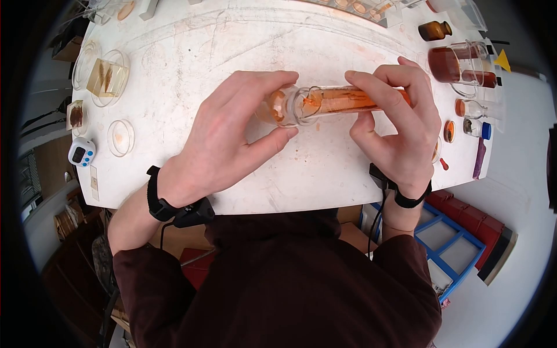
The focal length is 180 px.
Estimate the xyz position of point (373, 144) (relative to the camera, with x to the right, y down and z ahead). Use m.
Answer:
(0.082, -0.024, 0.160)

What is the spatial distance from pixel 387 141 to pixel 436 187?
389mm

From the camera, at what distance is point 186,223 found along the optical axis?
218 mm

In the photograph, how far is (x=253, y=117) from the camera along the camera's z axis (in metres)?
0.231

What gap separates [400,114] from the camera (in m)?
0.117

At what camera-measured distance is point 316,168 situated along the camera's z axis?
0.897 ft

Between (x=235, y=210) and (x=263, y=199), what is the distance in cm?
4.9

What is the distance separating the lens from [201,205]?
21.6 cm

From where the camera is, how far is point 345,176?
290 millimetres

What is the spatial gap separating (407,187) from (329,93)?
0.146m

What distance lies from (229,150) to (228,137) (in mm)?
14

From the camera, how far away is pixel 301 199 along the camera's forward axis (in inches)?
11.24

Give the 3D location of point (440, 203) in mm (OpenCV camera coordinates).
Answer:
(1166, 265, 989)

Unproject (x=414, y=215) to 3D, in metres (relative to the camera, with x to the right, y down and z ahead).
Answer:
(0.229, 0.085, 0.261)

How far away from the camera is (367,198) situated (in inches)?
12.40

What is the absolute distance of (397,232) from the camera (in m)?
0.319
